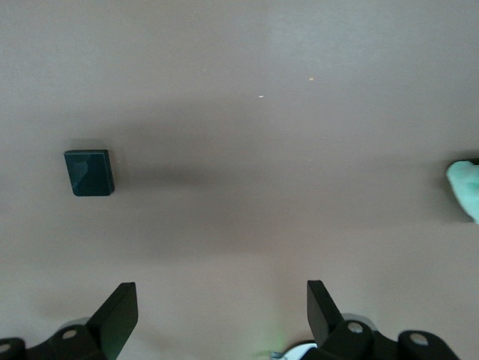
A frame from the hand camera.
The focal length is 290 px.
- gripper opening for the phone (metres): 0.076
